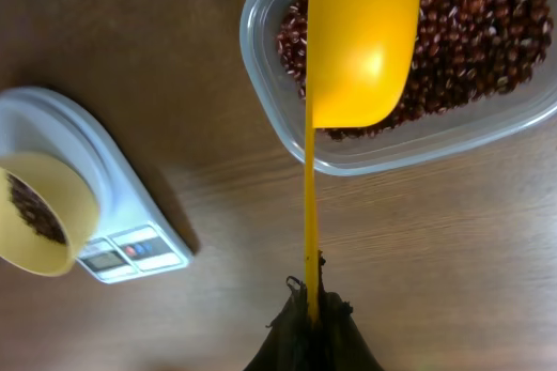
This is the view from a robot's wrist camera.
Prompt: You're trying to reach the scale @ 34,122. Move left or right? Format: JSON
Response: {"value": "left"}

